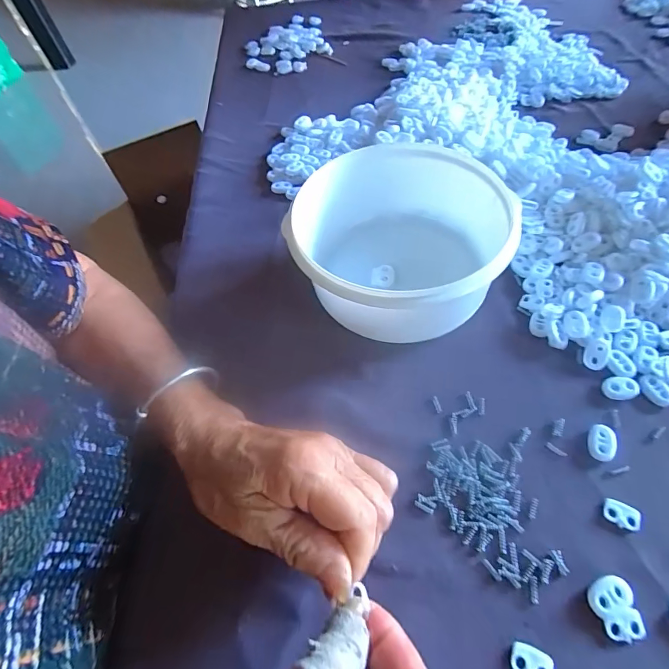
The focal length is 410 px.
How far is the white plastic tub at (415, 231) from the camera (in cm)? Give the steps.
Edges: (281, 231), (521, 231)
True span ≈ 19.1 cm
Apparent span = 521 − 281 = 240 px
Depth = focal length × true span ÷ apparent span = 410 × 19.1 ÷ 240 = 32.6 cm
